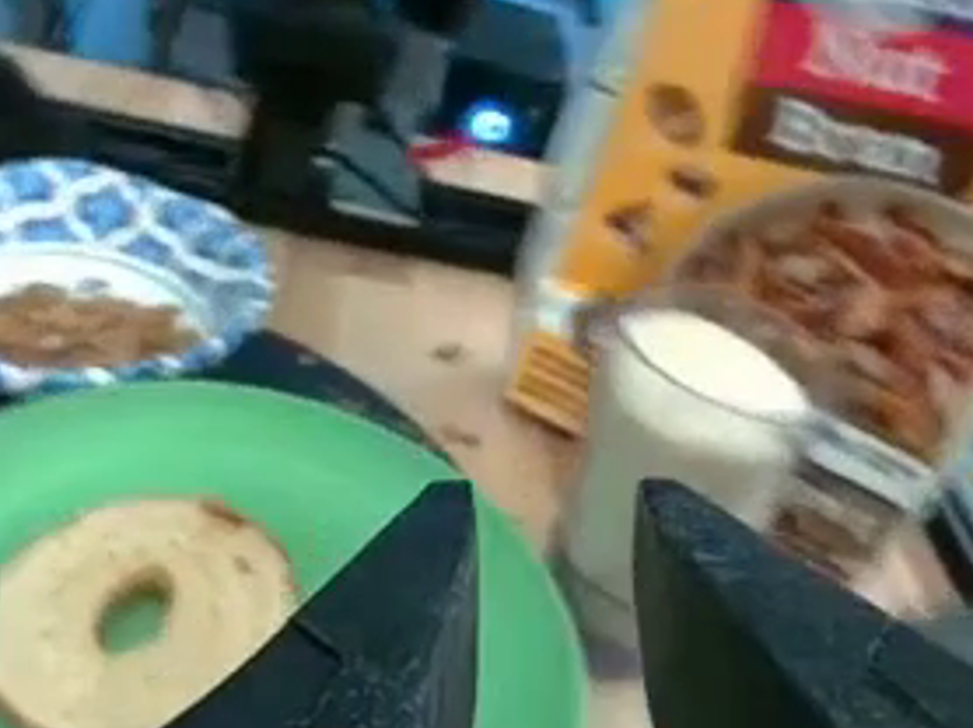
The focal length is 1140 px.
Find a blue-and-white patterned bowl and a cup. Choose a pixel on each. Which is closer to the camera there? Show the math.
Blue-and-white patterned bowl: pixel (68, 225), depth ≈ 58.1 cm
Cup: pixel (698, 407), depth ≈ 38.3 cm
Depths: 38.3 < 58.1
Answer: cup
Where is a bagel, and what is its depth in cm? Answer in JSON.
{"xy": [92, 698], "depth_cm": 35.5}
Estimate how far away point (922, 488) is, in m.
0.523
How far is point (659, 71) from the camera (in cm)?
50.5
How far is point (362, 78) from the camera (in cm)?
63.2
